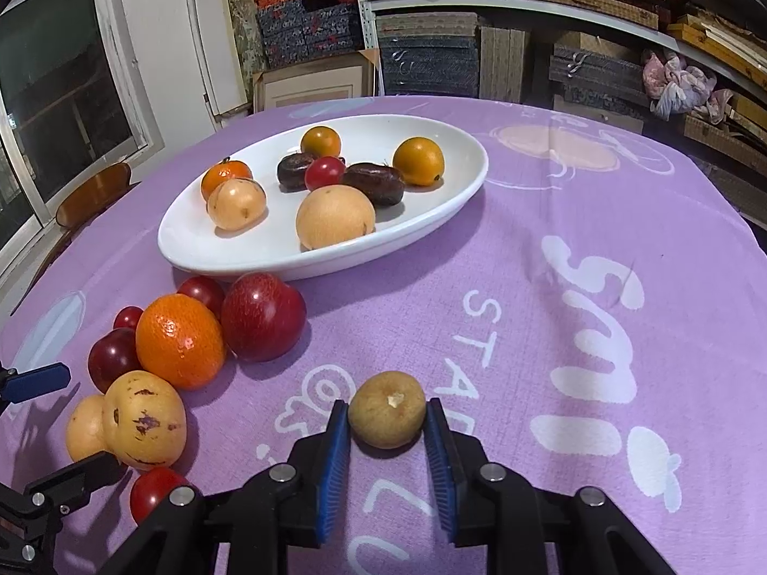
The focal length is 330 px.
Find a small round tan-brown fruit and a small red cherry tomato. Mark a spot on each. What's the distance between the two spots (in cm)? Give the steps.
Small round tan-brown fruit: at (389, 408), depth ≈ 11.0 cm
Small red cherry tomato: at (325, 171), depth ≈ 22.2 cm
Gap across the image ≈ 14.9 cm
Depth gap = 22.2 − 11.0 = 11.2 cm
Straight-line distance = √(gap across the image² + depth gap²) = √(14.9² + 11.2²) = 18.6 cm
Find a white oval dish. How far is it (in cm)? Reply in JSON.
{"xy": [190, 242], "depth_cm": 21.3}
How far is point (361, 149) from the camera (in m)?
0.29
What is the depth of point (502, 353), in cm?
14.6
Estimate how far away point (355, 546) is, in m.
0.10
